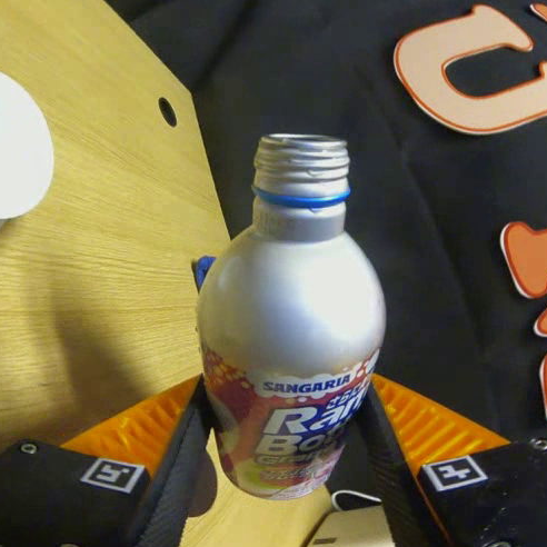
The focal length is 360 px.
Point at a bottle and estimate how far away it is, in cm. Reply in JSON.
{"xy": [291, 335], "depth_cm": 8.6}
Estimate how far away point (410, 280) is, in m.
0.404
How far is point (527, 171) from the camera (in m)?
0.369
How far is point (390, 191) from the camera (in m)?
0.439
